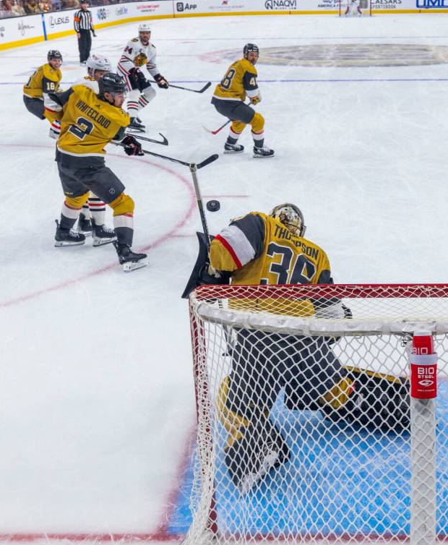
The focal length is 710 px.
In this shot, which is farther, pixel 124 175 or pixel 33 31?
pixel 33 31

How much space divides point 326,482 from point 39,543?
3.03 ft

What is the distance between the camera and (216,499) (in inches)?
89.0

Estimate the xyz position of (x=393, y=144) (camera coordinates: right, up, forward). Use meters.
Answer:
(1.65, 1.25, 6.89)

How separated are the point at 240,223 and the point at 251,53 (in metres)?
4.44

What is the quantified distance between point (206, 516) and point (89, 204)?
2.89 meters

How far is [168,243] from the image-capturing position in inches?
185

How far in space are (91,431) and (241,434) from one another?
0.72 metres

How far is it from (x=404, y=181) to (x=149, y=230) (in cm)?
221

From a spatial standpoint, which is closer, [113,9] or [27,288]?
[27,288]

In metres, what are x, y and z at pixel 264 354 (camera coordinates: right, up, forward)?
(0.12, -0.25, 2.12)

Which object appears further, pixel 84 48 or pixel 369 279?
pixel 84 48

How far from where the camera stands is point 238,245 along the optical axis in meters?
2.24

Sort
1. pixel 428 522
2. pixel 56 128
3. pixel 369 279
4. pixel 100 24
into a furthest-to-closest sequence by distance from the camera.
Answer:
pixel 100 24 → pixel 56 128 → pixel 369 279 → pixel 428 522

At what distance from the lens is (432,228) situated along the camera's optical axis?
4.75 metres

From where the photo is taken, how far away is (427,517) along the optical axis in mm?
1601

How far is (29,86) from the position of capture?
669 cm

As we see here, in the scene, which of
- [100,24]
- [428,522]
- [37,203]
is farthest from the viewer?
[100,24]

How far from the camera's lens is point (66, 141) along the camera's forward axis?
4225mm

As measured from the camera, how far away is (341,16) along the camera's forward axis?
20443 millimetres

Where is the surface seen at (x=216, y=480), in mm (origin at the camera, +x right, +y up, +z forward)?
(-25, -688, 2344)

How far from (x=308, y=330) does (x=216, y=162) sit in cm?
511

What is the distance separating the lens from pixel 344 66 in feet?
37.3
